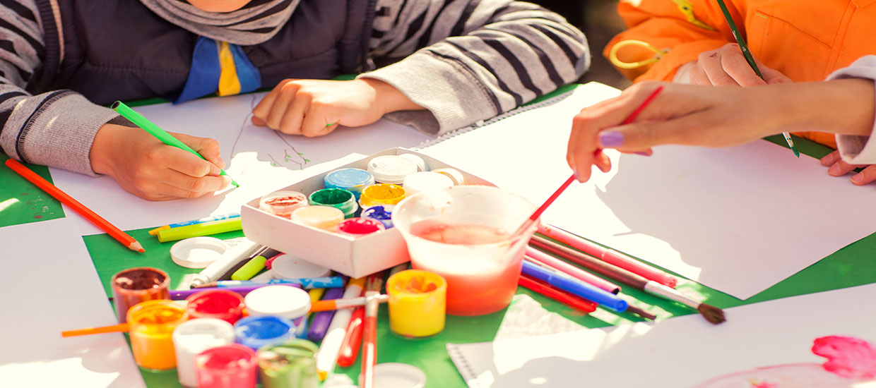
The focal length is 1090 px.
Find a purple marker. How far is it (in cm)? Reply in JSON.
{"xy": [234, 289], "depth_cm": 66.4}
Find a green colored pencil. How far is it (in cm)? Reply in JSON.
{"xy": [156, 131], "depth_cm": 79.5}
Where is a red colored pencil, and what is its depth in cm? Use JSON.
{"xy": [75, 204], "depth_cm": 78.4}
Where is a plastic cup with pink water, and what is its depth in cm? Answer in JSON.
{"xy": [468, 242], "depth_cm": 68.6}
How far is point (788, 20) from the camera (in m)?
0.928
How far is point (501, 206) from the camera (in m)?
0.707
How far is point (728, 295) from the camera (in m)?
0.698
